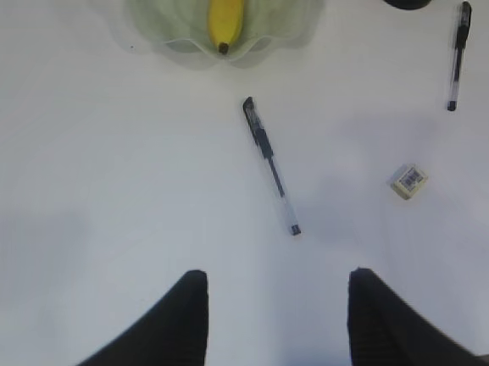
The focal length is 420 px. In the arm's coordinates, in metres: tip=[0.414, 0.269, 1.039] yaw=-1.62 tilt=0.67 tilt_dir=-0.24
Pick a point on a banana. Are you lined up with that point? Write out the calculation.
Banana: pixel (225, 20)
Going straight down, the gripper lands at: (230, 309)
Gap right in the picture ≈ -0.018 m
Gap up in the picture ≈ 0.273 m
Picture right, in the arm's axes = (cos(yaw), sin(yaw)) = (cos(-1.62), sin(-1.62)) = (-0.049, -0.999)
Picture up, in the arm's axes = (-sin(yaw), cos(yaw)) = (0.999, -0.049)
Move = gap right * picture right + gap up * picture up = -0.018 * (-0.049, -0.999) + 0.273 * (0.999, -0.049) = (0.274, 0.005) m
New position = tip + move = (0.414, 0.269) + (0.274, 0.005) = (0.688, 0.274) m
Length of the move = sqrt(0.274^2 + 0.005^2) = 0.274 m
Lined up (within 0.02 m)? 0.274 >= 0.02, so no
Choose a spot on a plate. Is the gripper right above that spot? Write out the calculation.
Plate: pixel (280, 35)
Going straight down, the gripper lands at: (230, 309)
Gap right in the picture ≈ 0.044 m
Gap up in the picture ≈ 0.294 m
Picture right, in the arm's axes = (cos(yaw), sin(yaw)) = (cos(-1.62), sin(-1.62)) = (-0.049, -0.999)
Picture up, in the arm's axes = (-sin(yaw), cos(yaw)) = (0.999, -0.049)
Move = gap right * picture right + gap up * picture up = 0.044 * (-0.049, -0.999) + 0.294 * (0.999, -0.049) = (0.292, -0.058) m
New position = tip + move = (0.414, 0.269) + (0.292, -0.058) = (0.706, 0.211) m
Length of the move = sqrt(0.292^2 + (-0.058)^2) = 0.298 m
Lined up (within 0.02 m)? 0.298 >= 0.02, so no
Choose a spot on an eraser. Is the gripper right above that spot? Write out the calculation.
Eraser: pixel (408, 180)
Going straight down, the gripper lands at: (230, 309)
Gap right in the picture ≈ 0.175 m
Gap up in the picture ≈ 0.129 m
Picture right, in the arm's axes = (cos(yaw), sin(yaw)) = (cos(-1.62), sin(-1.62)) = (-0.049, -0.999)
Picture up, in the arm's axes = (-sin(yaw), cos(yaw)) = (0.999, -0.049)
Move = gap right * picture right + gap up * picture up = 0.175 * (-0.049, -0.999) + 0.129 * (0.999, -0.049) = (0.120, -0.181) m
New position = tip + move = (0.414, 0.269) + (0.120, -0.181) = (0.534, 0.088) m
Length of the move = sqrt(0.120^2 + (-0.181)^2) = 0.217 m
Lined up (within 0.02 m)? 0.217 >= 0.02, so no
